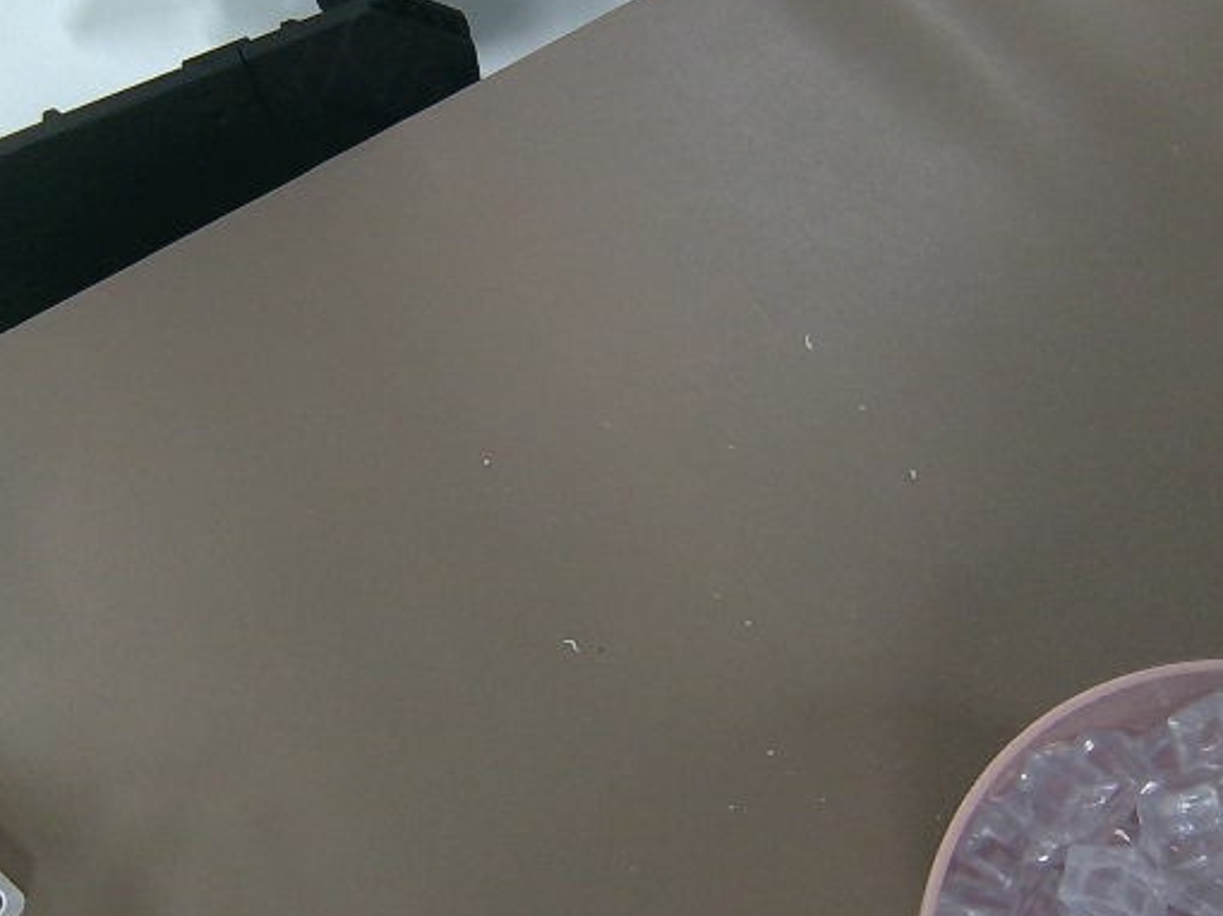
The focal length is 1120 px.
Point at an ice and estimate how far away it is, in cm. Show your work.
Location: (1185, 833)
Endpoints: (1183, 786), (1192, 872)
Size in pixels = √((1192 − 1183)² + (872 − 786)²) = 86 px
Physical size ≈ 2.6 cm
Depth = focal length × physical size / size in pixels = 1120 × 2.6 / 86 = 33.9 cm
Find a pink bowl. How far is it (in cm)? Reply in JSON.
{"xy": [1133, 701], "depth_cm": 33.4}
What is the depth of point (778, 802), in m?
0.411
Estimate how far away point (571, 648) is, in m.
0.440
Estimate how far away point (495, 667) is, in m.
0.440
